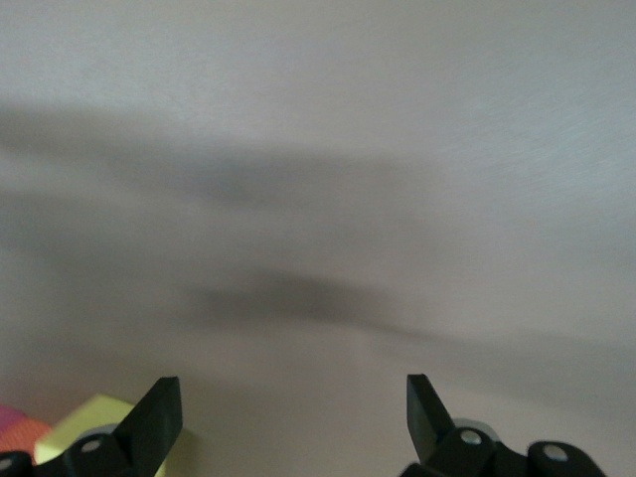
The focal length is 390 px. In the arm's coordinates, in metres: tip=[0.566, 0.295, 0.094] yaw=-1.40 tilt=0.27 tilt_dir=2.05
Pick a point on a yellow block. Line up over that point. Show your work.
Yellow block: at (100, 411)
Spot straight below the gripper: (339, 303)
Offset right in the picture ≈ -0.190 m
Offset up in the picture ≈ -0.101 m
Picture right, in the arm's axes = (cos(yaw), sin(yaw)) = (cos(-1.40), sin(-1.40)) = (0.170, -0.985)
Picture up, in the arm's axes = (-sin(yaw), cos(yaw)) = (0.985, 0.170)
Move = offset right × picture right + offset up × picture up = -0.190 × (0.170, -0.985) + (-0.101) × (0.985, 0.170) = (-0.132, 0.170) m
Target = tip + move = (0.566, 0.295) + (-0.132, 0.170) = (0.434, 0.465) m
Length of the move = √((-0.132)² + 0.170²) = 0.215 m
Lined up before the move (within 0.02 m)? 0.215 ≥ 0.02, so no
